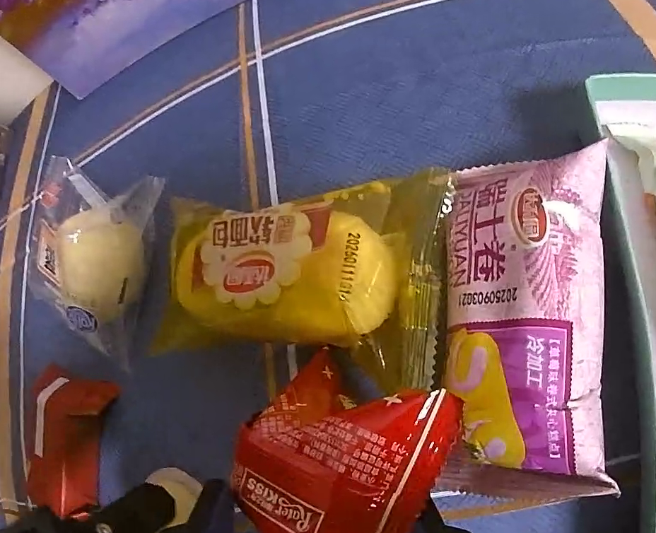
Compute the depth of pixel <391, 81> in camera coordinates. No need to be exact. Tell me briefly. It's about 19cm away.
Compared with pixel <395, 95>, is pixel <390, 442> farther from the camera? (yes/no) No.
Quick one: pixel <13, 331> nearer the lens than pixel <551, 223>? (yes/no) No.
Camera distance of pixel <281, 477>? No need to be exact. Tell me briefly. Maybe 10cm.
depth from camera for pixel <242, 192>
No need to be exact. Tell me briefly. 20cm or so.
